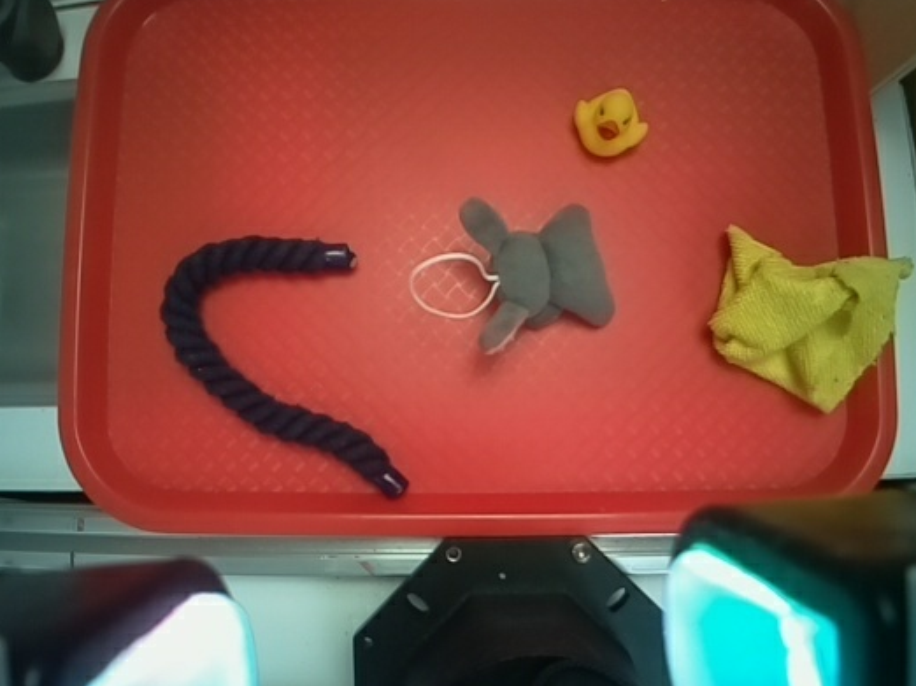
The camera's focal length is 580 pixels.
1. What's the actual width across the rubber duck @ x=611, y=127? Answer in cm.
3 cm
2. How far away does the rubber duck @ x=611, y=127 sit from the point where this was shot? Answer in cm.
29 cm
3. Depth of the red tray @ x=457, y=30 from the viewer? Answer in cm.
29 cm
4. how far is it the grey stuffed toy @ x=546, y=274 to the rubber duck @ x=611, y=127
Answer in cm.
9 cm
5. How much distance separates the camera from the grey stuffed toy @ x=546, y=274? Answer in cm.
27 cm
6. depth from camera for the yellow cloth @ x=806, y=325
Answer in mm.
275 mm
